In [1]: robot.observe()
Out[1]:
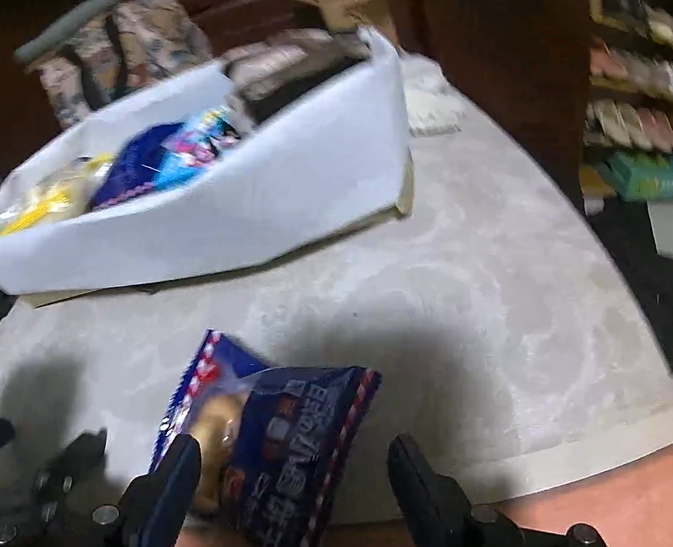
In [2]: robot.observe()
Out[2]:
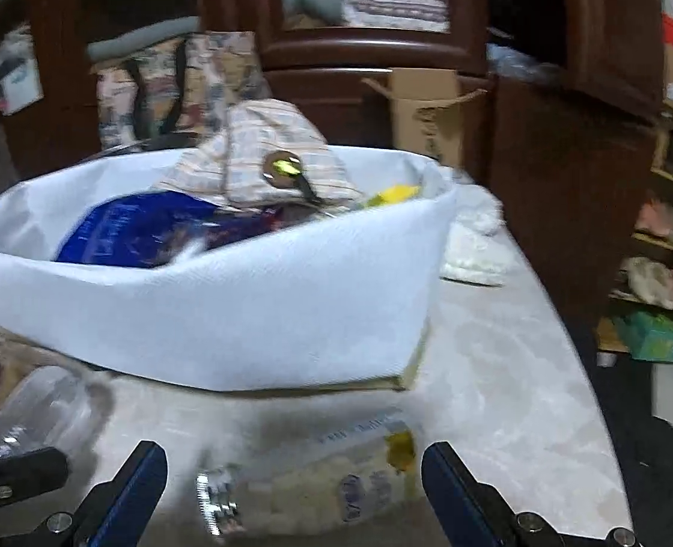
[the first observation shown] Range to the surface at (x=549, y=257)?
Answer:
Roughly 18.3 cm.
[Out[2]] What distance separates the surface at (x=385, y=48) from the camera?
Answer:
Roughly 52.0 cm.
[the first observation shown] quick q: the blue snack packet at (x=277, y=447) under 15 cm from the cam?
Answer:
Yes.
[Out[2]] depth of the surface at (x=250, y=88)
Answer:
Roughly 48.2 cm.
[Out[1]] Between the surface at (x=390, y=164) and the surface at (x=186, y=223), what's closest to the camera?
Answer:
The surface at (x=186, y=223).
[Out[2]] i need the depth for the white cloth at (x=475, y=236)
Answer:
Roughly 26.2 cm.
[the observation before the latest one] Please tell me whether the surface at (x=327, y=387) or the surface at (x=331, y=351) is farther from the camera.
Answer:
The surface at (x=331, y=351).
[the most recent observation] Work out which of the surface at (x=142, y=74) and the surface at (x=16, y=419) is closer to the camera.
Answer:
The surface at (x=16, y=419).
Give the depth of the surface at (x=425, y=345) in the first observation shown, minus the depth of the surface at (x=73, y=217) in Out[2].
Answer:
-10.6 cm.
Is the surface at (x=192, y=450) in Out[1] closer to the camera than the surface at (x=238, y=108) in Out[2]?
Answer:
Yes.
